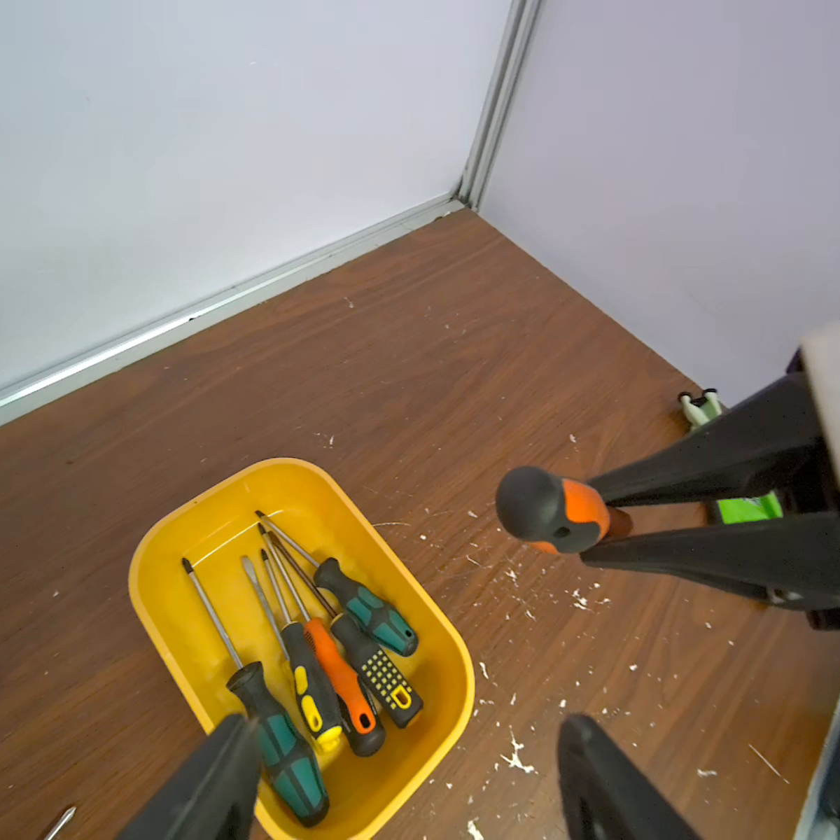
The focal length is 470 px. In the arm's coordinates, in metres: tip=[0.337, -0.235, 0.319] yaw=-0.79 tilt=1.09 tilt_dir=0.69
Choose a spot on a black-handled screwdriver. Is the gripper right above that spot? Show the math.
Black-handled screwdriver: at (287, 754)
Going straight down, the gripper lands at: (333, 782)
Error right in the picture: about -0.034 m
Error up in the picture: about 0.014 m
Picture right, in the arm's axes = (cos(yaw), sin(yaw)) = (cos(-0.79), sin(-0.79)) = (0.704, -0.710)
Picture up, in the arm's axes = (-sin(yaw), cos(yaw)) = (0.710, 0.704)
Move = error right * picture right + error up * picture up = -0.034 * (0.704, -0.710) + 0.014 * (0.710, 0.704) = (-0.014, 0.034) m
Target = tip + move = (0.337, -0.235) + (-0.014, 0.034) = (0.323, -0.201) m
Length of the move = sqrt((-0.014)^2 + 0.034^2) = 0.037 m
Lined up (within 0.02 m)? 0.037 >= 0.02, so no
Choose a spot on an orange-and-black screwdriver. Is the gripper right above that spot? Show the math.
Orange-and-black screwdriver: at (553, 512)
Going straight down, the gripper lands at: (333, 782)
Error right in the picture: about 0.048 m
Error up in the picture: about 0.054 m
Picture right, in the arm's axes = (cos(yaw), sin(yaw)) = (cos(-0.79), sin(-0.79)) = (0.704, -0.710)
Picture up, in the arm's axes = (-sin(yaw), cos(yaw)) = (0.710, 0.704)
Move = error right * picture right + error up * picture up = 0.048 * (0.704, -0.710) + 0.054 * (0.710, 0.704) = (0.072, 0.004) m
Target = tip + move = (0.337, -0.235) + (0.072, 0.004) = (0.409, -0.231) m
Length of the move = sqrt(0.072^2 + 0.004^2) = 0.072 m
Lined up (within 0.02 m)? 0.072 >= 0.02, so no
